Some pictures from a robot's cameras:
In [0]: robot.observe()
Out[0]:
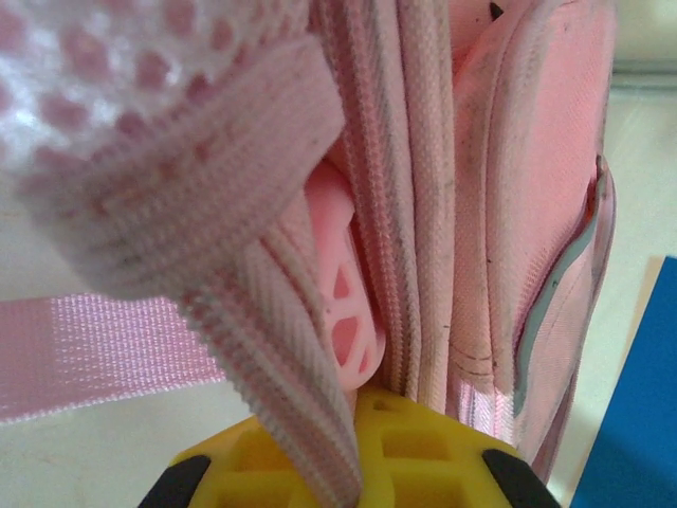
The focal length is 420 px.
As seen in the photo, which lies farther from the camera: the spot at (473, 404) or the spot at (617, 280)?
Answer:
spot at (617, 280)
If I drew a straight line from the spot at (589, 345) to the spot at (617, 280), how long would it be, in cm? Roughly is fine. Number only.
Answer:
9
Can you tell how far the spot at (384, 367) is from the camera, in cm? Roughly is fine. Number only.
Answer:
8
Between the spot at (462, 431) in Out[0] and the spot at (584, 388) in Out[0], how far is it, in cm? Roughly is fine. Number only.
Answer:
60
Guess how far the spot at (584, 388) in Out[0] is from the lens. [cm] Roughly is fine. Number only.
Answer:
56
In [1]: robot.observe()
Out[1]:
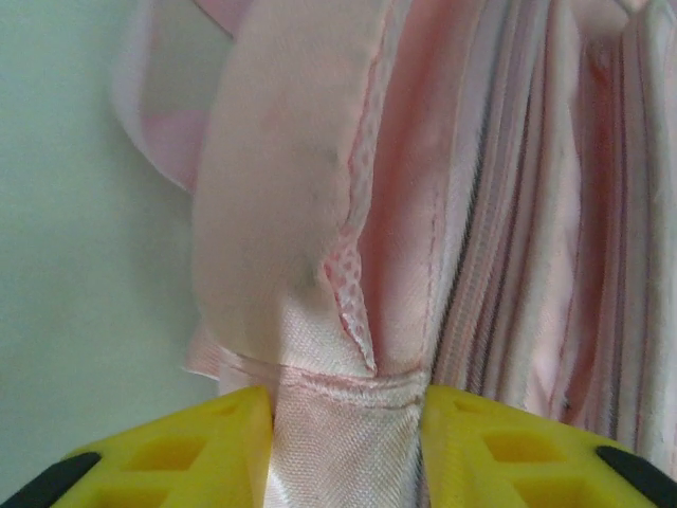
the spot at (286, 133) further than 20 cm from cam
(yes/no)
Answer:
No
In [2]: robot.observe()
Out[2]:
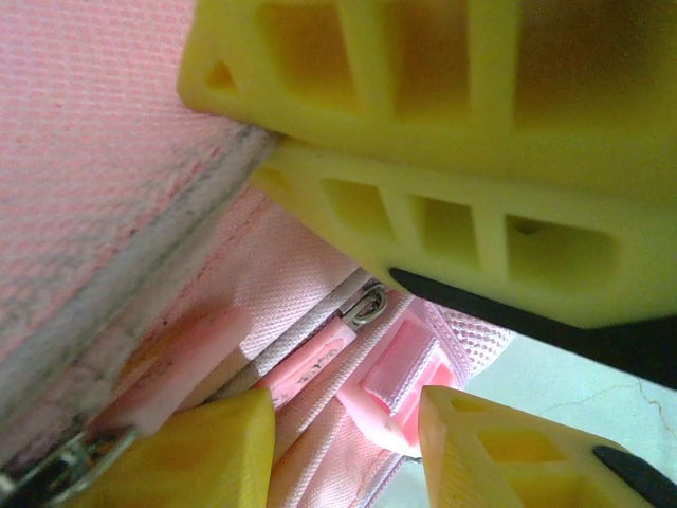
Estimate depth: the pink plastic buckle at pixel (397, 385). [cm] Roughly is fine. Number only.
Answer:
11
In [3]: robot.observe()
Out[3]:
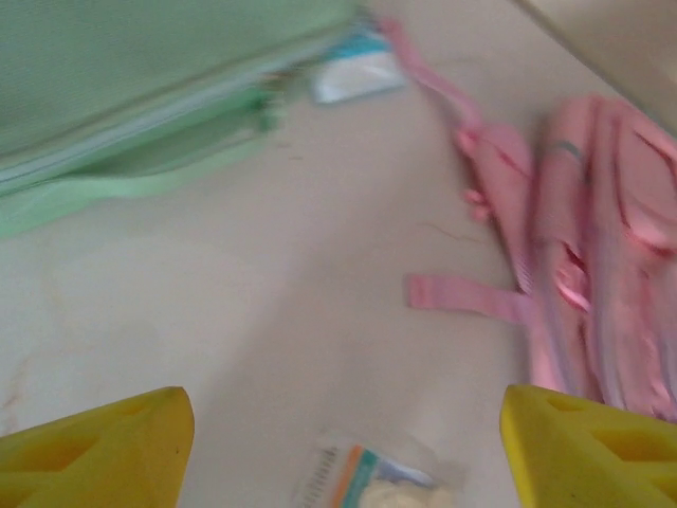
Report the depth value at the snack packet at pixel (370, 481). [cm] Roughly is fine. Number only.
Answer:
27
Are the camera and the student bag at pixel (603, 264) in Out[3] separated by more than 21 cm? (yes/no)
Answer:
Yes
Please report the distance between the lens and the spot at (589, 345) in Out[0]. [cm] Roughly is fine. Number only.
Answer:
56
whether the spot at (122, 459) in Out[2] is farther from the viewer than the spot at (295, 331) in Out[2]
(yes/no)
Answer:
No
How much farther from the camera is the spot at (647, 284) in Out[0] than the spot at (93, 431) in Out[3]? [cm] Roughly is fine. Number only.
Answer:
47
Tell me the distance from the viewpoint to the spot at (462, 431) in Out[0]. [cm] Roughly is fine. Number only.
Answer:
7
